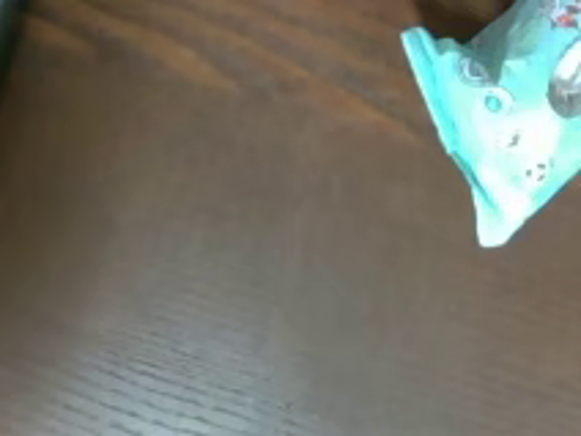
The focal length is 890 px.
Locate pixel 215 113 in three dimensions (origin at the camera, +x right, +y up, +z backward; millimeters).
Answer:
(-29, 40, -346)

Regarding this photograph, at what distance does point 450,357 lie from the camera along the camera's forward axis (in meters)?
0.342

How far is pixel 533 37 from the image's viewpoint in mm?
298

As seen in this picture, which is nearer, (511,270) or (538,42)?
(538,42)

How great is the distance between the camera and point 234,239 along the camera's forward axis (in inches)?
13.63

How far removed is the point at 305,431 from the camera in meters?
0.346

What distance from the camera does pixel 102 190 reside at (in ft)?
1.146

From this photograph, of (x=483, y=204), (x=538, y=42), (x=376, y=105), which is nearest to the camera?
(x=538, y=42)

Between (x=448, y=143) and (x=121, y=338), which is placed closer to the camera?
(x=448, y=143)

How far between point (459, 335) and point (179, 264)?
111 millimetres

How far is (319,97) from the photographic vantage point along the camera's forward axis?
1.125ft

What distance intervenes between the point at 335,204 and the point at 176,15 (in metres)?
0.096

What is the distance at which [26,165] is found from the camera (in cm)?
35.1

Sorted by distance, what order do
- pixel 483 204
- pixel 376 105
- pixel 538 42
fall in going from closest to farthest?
pixel 538 42
pixel 483 204
pixel 376 105

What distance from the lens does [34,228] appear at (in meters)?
0.352

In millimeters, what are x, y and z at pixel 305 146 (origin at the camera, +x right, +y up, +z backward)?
(6, 27, -344)

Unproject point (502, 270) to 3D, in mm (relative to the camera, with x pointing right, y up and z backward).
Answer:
(81, -20, -340)

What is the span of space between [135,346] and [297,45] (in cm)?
13.3

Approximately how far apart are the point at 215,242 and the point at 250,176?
29 millimetres

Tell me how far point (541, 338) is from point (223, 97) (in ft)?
0.501

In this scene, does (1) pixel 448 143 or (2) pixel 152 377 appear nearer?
(1) pixel 448 143

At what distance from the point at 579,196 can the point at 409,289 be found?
7.3 cm

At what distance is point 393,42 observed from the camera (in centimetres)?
34.1
